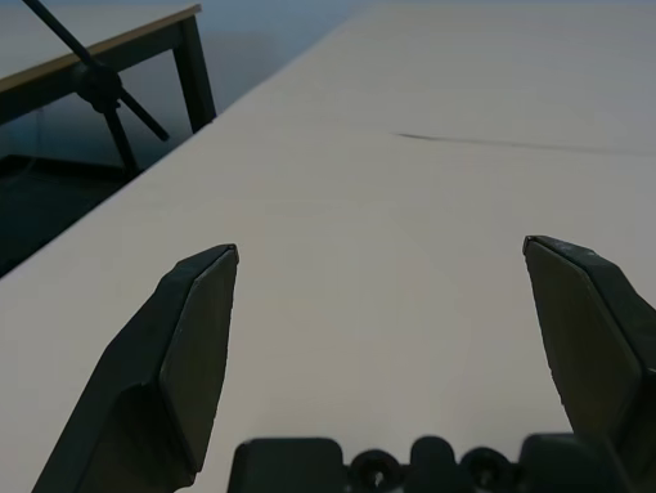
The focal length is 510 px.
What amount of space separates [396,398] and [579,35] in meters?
0.672

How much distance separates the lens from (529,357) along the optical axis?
23.0 centimetres

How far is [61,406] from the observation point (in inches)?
8.96

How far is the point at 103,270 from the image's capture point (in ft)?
1.029

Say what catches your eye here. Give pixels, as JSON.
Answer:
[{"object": "black rod", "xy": [37, 8]}]

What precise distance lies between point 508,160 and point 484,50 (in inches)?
13.25

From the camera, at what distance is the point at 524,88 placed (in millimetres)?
530

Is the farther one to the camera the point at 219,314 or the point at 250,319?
the point at 250,319

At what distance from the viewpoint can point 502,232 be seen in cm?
31.4

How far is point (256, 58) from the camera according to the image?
1.574 metres

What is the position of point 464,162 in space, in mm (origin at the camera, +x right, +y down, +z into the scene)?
(109, -66, 398)

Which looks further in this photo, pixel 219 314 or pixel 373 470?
pixel 219 314

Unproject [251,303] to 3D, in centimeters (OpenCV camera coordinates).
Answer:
(-4.1, 3.1, 27.8)

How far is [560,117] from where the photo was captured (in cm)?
45.8

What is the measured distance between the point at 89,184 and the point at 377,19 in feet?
5.583

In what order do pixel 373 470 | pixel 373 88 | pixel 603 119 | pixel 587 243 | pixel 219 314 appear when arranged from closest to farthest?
pixel 373 470, pixel 219 314, pixel 587 243, pixel 603 119, pixel 373 88

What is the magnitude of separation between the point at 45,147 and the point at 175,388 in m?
2.472

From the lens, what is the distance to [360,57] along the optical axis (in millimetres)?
683
